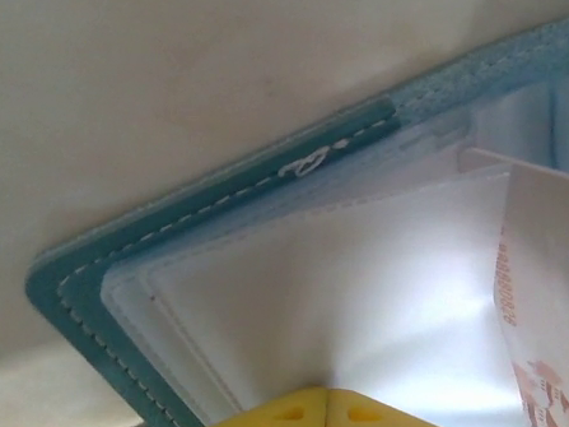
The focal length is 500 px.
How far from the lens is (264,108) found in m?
0.069

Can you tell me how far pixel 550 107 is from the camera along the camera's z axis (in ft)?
0.256

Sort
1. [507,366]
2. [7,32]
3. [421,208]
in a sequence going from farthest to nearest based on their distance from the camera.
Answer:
[507,366]
[421,208]
[7,32]

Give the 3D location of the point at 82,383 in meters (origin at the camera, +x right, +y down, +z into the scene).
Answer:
(-0.034, 0.028, 0.085)

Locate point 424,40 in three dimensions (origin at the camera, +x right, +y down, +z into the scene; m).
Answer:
(0.020, -0.024, 0.070)

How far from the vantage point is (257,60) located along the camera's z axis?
66 mm

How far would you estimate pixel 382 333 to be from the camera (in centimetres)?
8.9

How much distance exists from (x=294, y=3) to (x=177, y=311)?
4.8 cm

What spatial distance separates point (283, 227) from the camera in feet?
0.247

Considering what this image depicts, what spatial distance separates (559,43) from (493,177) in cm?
2.2

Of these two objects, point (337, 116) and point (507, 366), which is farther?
point (507, 366)

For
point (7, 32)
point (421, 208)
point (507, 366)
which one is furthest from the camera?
point (507, 366)

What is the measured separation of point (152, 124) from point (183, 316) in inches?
1.22

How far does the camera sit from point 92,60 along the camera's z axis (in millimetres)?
61

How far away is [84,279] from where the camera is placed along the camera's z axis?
0.075m

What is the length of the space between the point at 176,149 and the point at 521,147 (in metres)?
0.054

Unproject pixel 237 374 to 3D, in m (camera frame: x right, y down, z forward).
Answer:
(-0.008, 0.028, 0.087)

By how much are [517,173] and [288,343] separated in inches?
1.84

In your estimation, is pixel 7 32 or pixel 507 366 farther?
pixel 507 366

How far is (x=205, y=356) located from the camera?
0.085m

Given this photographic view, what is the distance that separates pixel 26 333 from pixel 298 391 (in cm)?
4.4

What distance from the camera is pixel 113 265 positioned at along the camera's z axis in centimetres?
7.5
